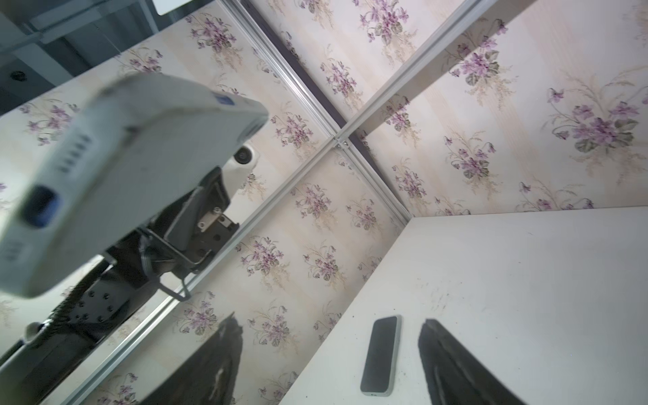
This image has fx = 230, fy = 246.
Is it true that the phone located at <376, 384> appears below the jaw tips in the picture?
Yes.
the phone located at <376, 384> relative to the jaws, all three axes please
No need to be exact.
Travel 9 cm right, 40 cm down and 18 cm forward.
